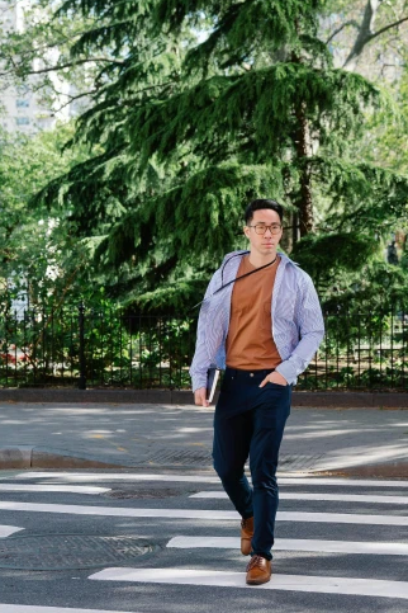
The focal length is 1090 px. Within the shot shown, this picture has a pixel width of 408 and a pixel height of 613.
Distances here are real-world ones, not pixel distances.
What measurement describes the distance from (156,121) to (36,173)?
20978 mm

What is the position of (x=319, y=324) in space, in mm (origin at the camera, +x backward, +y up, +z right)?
(-5881, -96, 625)

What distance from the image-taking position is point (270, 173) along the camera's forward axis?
16.0 meters

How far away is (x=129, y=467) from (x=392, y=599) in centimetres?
546

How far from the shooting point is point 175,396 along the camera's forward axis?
15340mm

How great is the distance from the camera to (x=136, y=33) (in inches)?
947

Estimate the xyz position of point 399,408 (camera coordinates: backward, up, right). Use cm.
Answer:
(-1430, -133, 257)

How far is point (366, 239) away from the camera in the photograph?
1577cm

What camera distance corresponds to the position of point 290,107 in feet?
52.8

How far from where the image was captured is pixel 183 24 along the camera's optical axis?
19985 mm

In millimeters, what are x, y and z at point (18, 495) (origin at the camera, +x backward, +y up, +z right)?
(-8956, -1546, -1520)

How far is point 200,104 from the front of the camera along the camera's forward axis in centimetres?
1630

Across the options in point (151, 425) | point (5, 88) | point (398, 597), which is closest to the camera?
point (398, 597)

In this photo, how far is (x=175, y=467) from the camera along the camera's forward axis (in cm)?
1054

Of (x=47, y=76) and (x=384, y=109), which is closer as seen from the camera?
(x=384, y=109)

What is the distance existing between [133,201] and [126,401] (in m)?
8.28

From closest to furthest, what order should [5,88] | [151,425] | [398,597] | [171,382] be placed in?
[398,597]
[151,425]
[171,382]
[5,88]

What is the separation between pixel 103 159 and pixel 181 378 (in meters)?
8.45

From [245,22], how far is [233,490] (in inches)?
436

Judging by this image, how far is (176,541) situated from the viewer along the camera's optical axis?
6.92 meters

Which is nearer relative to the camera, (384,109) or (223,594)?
(223,594)

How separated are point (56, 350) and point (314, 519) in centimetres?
1002

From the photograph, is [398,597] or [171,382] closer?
[398,597]
